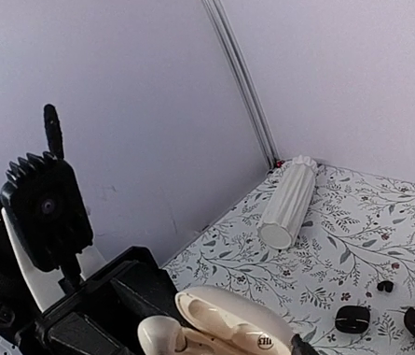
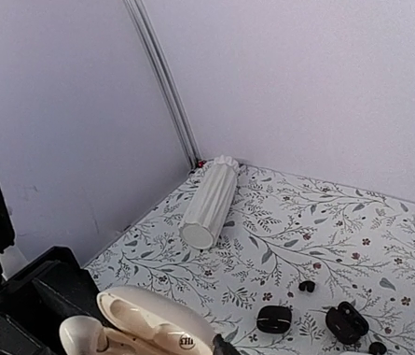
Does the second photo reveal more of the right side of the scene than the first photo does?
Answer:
yes
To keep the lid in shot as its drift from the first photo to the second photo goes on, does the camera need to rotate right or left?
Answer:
left
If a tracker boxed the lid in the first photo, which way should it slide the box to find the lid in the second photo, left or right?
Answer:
left
